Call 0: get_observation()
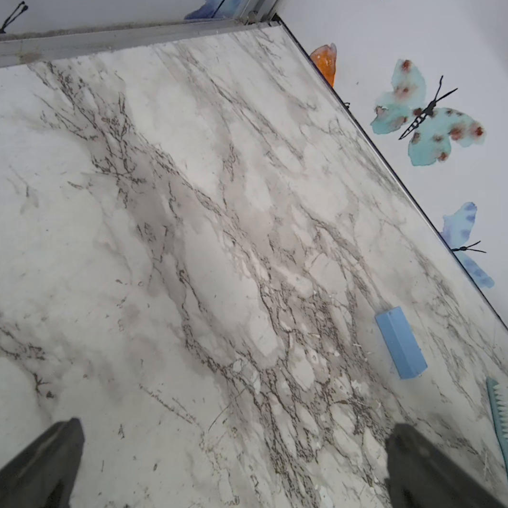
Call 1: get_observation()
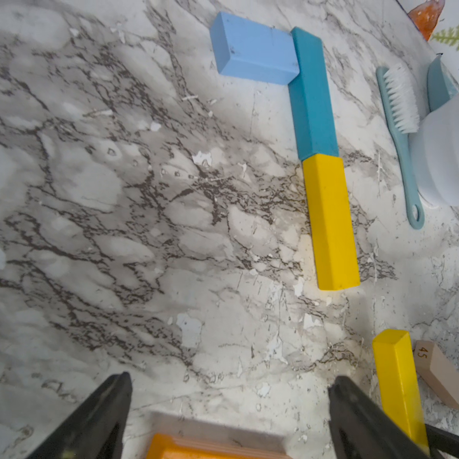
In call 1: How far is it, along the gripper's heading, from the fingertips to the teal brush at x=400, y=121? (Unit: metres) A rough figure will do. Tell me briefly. Approx. 0.22 meters.
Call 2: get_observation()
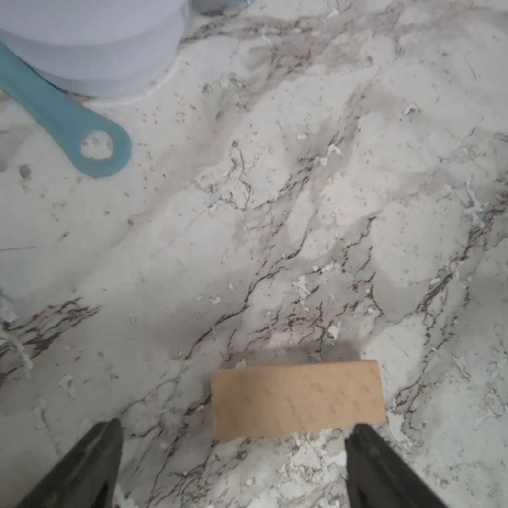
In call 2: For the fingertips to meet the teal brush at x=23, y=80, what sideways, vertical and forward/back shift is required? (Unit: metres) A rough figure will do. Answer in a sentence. Move the gripper 0.11 meters left, 0.09 meters up and 0.12 meters forward.
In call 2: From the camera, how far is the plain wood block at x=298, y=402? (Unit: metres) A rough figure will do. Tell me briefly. 0.14 meters.
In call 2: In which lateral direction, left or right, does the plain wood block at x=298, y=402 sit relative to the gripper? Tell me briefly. Right, as far as I can tell.
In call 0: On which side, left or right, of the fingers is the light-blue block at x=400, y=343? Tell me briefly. Right, as far as I can tell.
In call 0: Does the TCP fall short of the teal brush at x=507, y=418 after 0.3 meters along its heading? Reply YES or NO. NO.
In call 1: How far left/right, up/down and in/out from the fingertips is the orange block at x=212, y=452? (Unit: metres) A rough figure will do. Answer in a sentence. The orange block at x=212, y=452 is 0.01 meters left, 0.05 meters down and 0.00 meters forward.
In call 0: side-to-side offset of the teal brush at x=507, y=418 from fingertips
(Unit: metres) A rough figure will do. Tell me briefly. 0.32 meters right, approximately.
